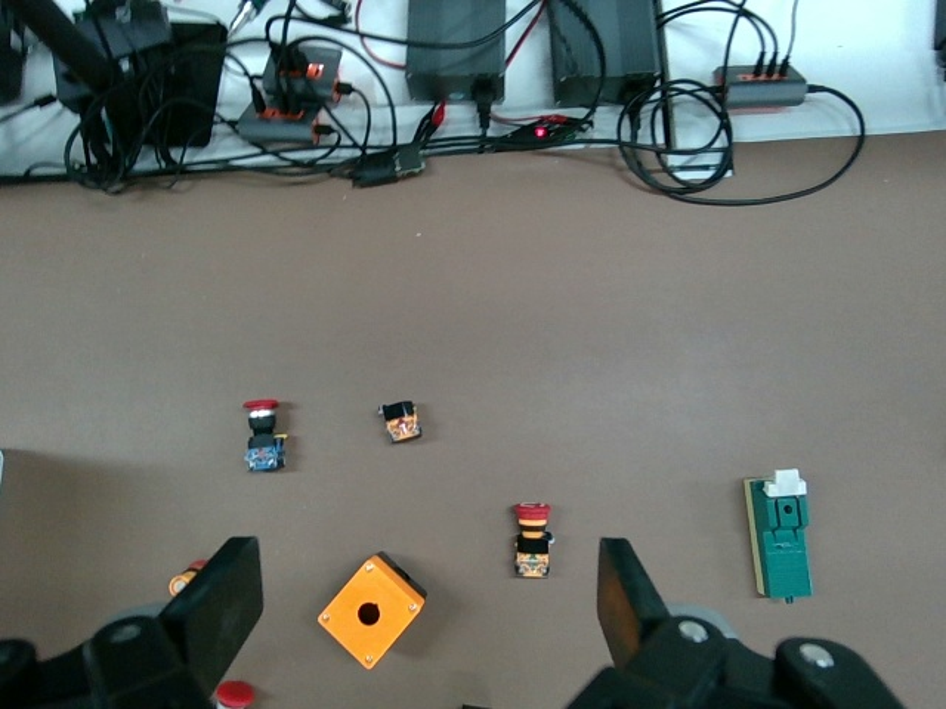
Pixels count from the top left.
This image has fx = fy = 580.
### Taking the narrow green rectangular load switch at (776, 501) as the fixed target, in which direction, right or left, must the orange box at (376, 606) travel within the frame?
right

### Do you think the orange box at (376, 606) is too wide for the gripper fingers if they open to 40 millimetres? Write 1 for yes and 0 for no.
1

